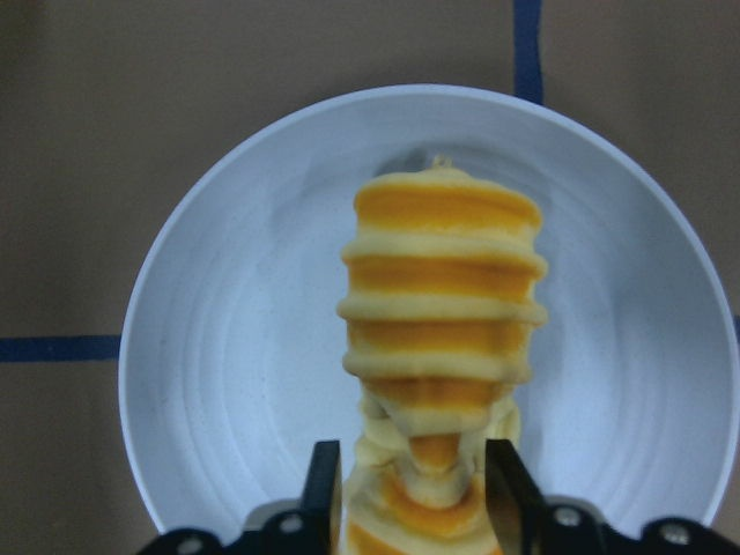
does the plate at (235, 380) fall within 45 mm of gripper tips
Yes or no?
no

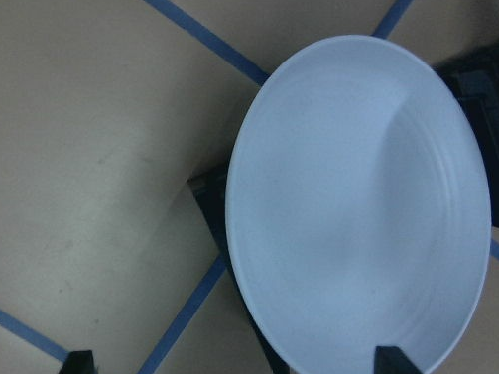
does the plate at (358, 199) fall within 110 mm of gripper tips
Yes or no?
no

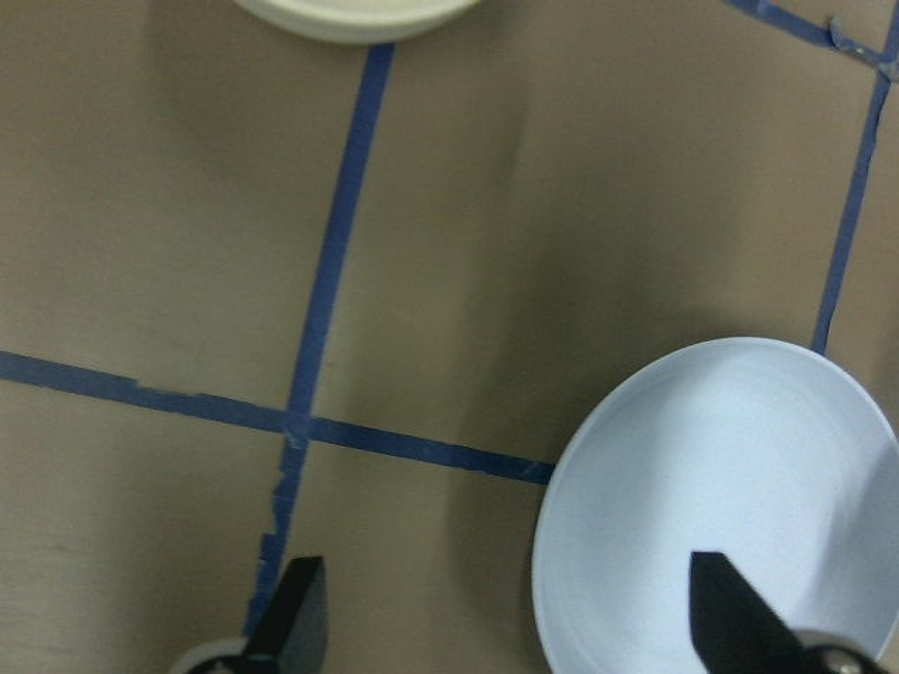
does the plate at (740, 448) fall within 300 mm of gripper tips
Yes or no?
yes

